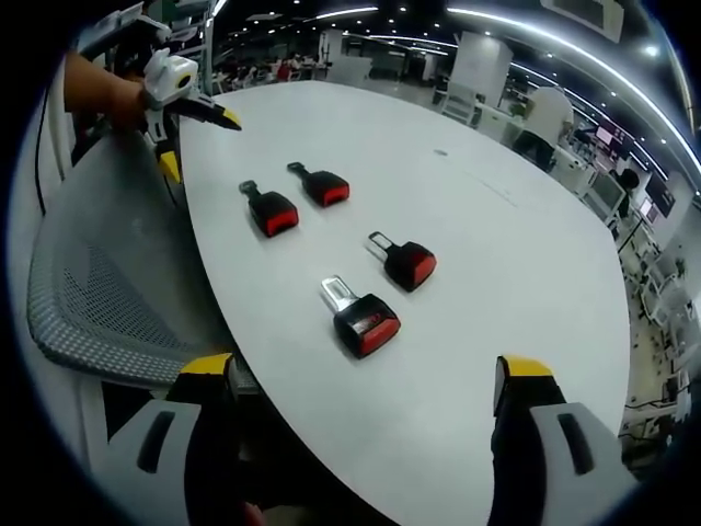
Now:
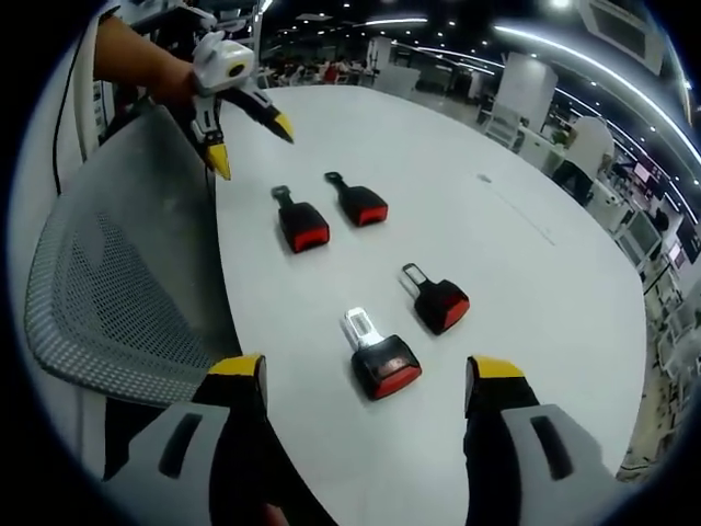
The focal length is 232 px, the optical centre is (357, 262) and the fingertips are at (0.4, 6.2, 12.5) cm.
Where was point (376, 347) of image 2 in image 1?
[354, 308]
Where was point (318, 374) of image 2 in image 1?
[303, 340]
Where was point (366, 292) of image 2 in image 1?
[338, 261]
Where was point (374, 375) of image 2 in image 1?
[357, 332]
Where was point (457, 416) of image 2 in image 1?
[442, 363]
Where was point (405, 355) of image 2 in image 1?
[384, 311]
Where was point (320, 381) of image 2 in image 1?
[306, 347]
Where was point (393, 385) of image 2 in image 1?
[376, 339]
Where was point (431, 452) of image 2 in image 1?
[420, 401]
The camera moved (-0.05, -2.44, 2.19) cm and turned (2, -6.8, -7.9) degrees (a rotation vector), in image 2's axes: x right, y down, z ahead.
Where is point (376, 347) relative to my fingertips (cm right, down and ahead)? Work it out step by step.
In image 1: (354, 308)
Lens distortion: too large to triangulate
Depth ≈ 19.2 cm
Right of the camera ≈ 1.6 cm
Down from the camera ≈ 7.5 cm
Offset = (right, down, depth) − fingertips = (1.6, 7.5, 19.2) − (0.4, 6.2, 12.5) = (1.2, 1.3, 6.7) cm
If I closed now, would that point be between the fingertips? no
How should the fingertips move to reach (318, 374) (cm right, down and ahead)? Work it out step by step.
In image 1: (303, 340)
Lens distortion: too large to triangulate
Depth ≈ 18.7 cm
Right of the camera ≈ -3.5 cm
Down from the camera ≈ 9.9 cm
Offset = (right, down, depth) − fingertips = (-3.5, 9.9, 18.7) − (0.4, 6.2, 12.5) = (-3.9, 3.7, 6.2) cm
If I closed now, would that point be between the fingertips? no
